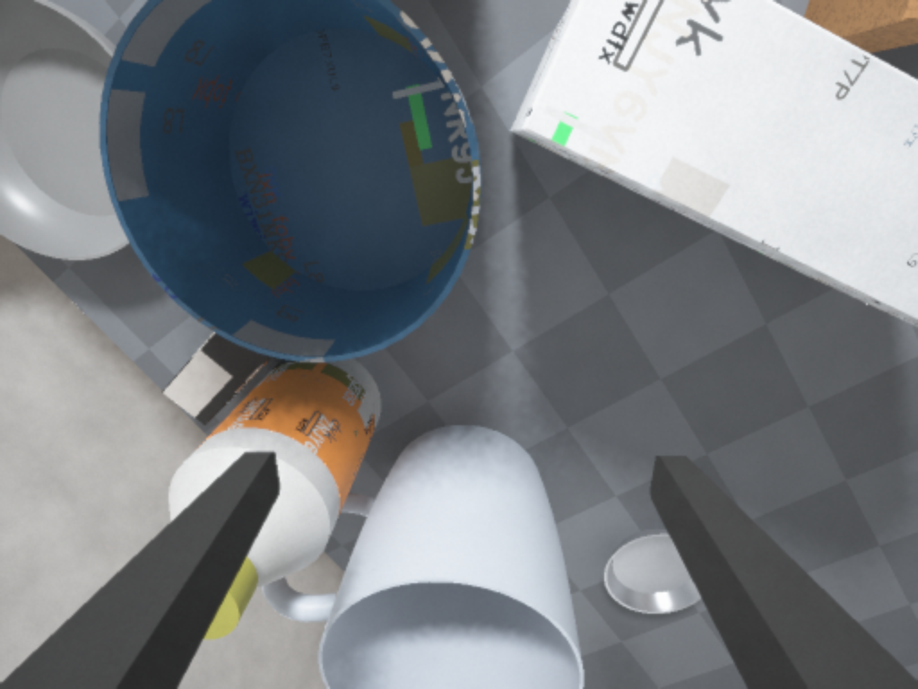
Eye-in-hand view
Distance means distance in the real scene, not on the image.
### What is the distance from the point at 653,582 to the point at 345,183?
About 11.1 in

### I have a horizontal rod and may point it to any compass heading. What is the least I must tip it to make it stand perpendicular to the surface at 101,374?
About 0 deg

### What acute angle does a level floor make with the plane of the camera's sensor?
About 24 deg

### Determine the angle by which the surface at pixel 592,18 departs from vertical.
About 90 deg

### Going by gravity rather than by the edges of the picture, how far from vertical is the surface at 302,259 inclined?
About 89 deg

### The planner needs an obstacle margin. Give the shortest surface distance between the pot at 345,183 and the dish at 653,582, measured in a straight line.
About 7.2 in

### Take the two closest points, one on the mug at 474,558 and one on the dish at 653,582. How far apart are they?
About 1.8 in

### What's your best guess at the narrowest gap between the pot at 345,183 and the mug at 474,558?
About 2.8 in

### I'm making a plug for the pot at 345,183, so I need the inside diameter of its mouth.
About 4.5 in

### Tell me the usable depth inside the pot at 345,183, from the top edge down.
About 2.7 in

